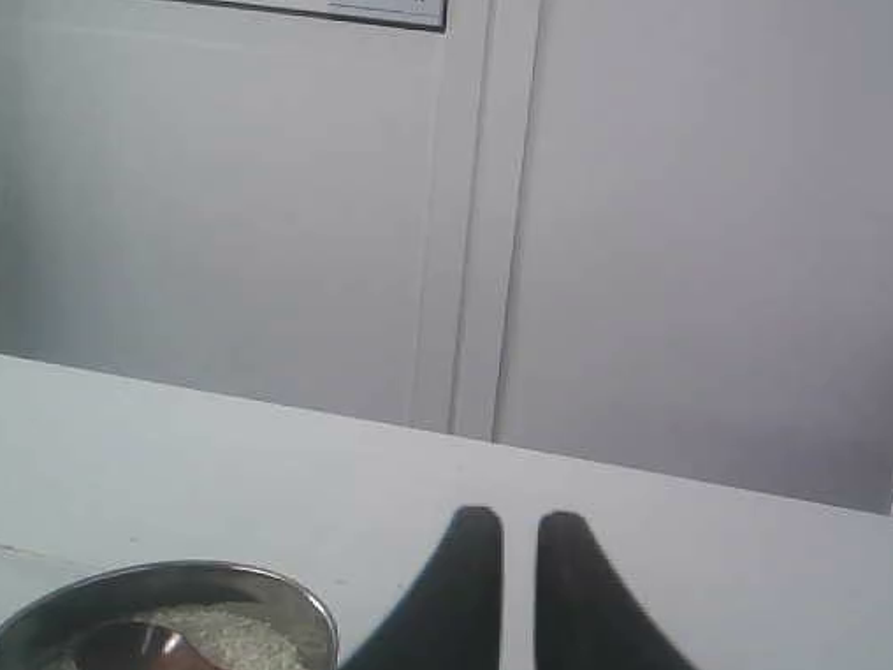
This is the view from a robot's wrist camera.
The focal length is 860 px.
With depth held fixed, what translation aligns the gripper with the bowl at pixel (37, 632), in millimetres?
Left: 206 mm, then down: 179 mm
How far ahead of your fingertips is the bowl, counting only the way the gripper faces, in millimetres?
211 mm
